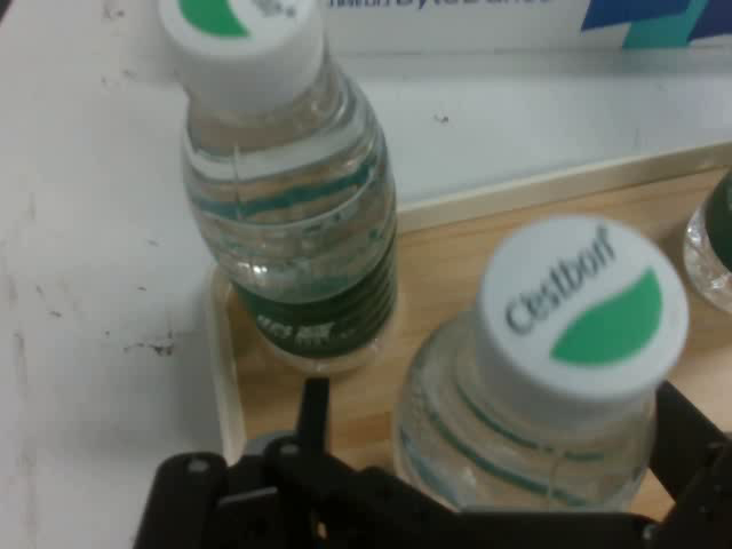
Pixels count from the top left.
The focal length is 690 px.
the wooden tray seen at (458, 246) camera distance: 32 cm
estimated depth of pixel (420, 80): 35 cm
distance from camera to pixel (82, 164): 34 cm
